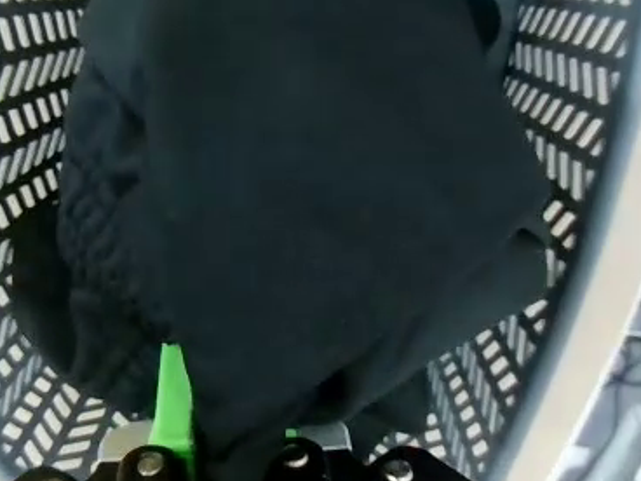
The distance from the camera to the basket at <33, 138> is 23 cm.
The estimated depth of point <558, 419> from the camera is 39 cm.
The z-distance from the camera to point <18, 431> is 26 cm.
